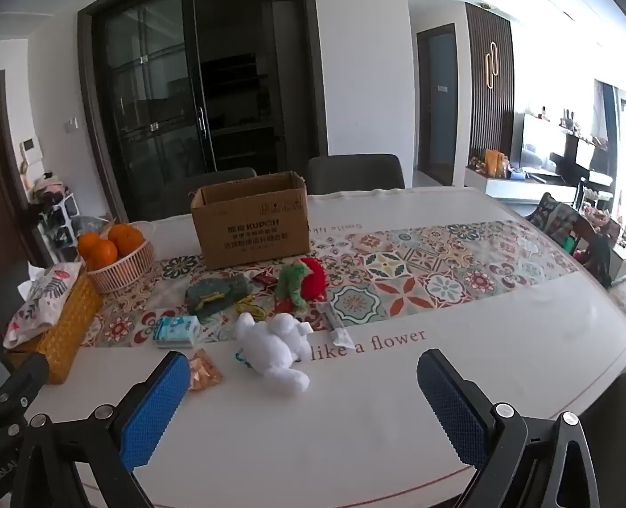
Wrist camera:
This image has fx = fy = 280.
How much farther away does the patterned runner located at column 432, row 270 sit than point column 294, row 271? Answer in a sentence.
The range offset of the patterned runner located at column 432, row 270 beyond point column 294, row 271 is 7.4 centimeters.

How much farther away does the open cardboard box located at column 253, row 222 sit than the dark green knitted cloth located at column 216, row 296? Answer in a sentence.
The range offset of the open cardboard box located at column 253, row 222 beyond the dark green knitted cloth located at column 216, row 296 is 7.9 centimeters.

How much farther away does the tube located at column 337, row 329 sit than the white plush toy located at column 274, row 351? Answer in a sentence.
The range offset of the tube located at column 337, row 329 beyond the white plush toy located at column 274, row 351 is 6.5 centimeters.

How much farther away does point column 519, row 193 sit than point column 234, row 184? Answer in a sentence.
The range offset of point column 519, row 193 beyond point column 234, row 184 is 171.4 centimeters.

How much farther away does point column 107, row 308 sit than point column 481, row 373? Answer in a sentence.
The range offset of point column 107, row 308 beyond point column 481, row 373 is 16.8 centimeters.

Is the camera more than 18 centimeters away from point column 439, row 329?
Yep.

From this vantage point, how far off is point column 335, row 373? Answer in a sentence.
Point column 335, row 373 appears at a camera distance of 35.1 centimeters.

